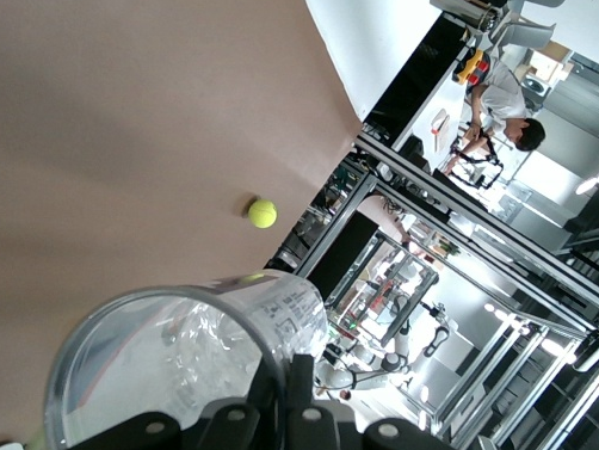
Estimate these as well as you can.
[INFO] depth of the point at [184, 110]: 28 in
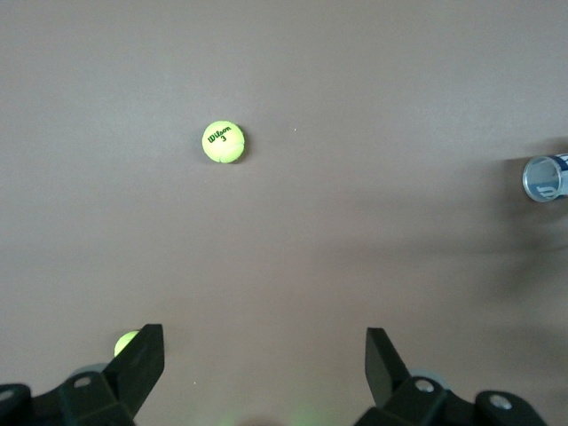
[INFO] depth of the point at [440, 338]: 26 in
